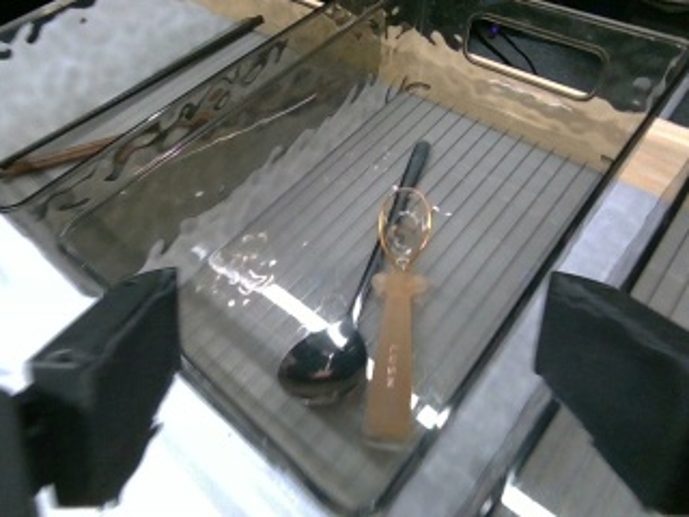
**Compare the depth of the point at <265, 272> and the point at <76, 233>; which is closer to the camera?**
point at <76, 233>

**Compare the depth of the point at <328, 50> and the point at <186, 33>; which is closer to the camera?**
point at <328, 50>

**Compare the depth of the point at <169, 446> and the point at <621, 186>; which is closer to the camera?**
point at <169, 446>

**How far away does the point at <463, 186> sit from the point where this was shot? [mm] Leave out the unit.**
283

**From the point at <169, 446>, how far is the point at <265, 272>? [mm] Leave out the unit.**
98

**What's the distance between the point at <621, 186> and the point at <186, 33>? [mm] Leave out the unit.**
332

